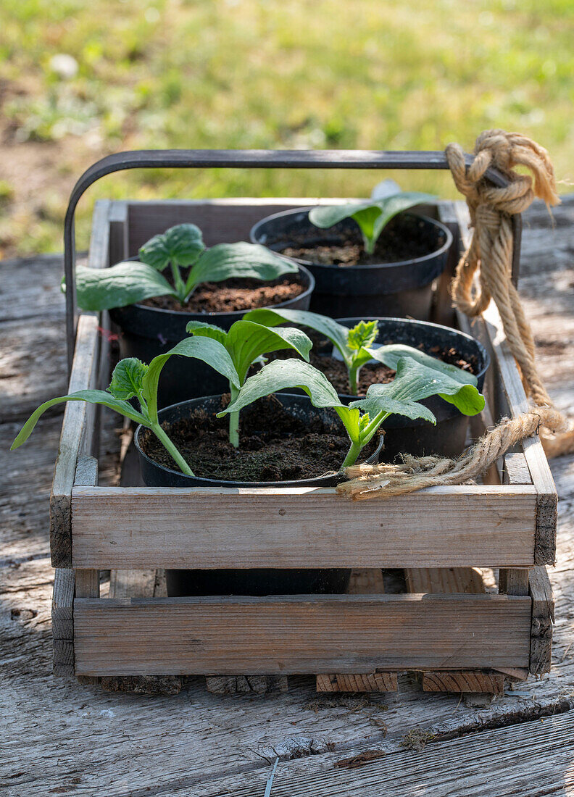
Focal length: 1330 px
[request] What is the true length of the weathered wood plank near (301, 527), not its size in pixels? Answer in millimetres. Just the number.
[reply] 227
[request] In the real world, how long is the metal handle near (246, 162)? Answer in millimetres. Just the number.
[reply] 246
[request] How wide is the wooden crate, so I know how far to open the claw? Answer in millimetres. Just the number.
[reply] 262
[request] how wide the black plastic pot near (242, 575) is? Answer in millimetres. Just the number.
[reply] 124
